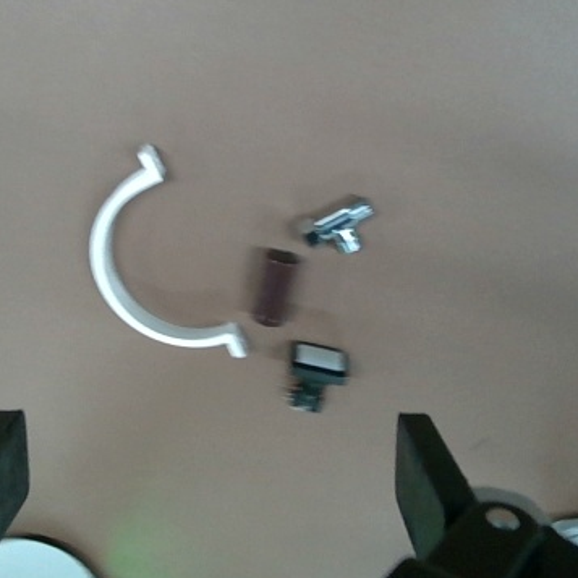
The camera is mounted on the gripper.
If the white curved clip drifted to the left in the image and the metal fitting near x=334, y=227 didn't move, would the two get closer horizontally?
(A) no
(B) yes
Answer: A
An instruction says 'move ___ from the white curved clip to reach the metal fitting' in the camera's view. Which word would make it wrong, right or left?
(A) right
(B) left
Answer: B
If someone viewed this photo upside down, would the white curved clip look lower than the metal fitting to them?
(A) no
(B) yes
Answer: A
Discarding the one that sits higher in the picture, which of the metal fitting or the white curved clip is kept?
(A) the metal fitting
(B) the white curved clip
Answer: B
